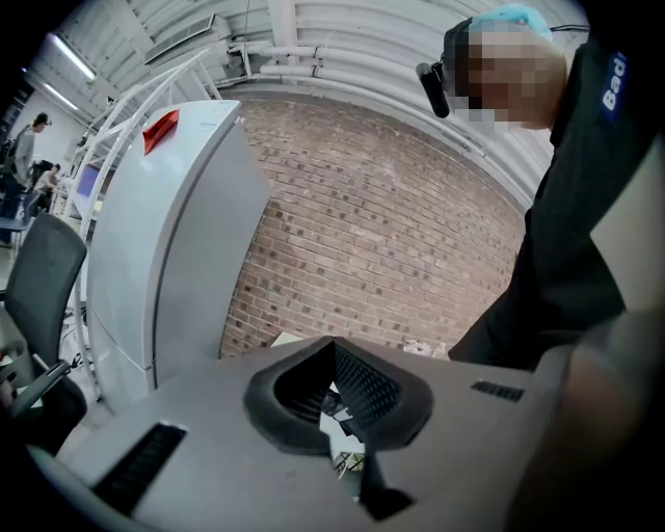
### Which object has the greater depth, the point at [409, 133] or the point at [272, 265]?
the point at [409, 133]

### What's the camera's distance to the point at [381, 294]? Use metres.
0.892 meters

### what is distance of the point at [429, 300] to the camera
Use metres.
0.907 meters

### The point at [272, 265] and the point at [442, 158]: distance? Use metres.
1.540 meters

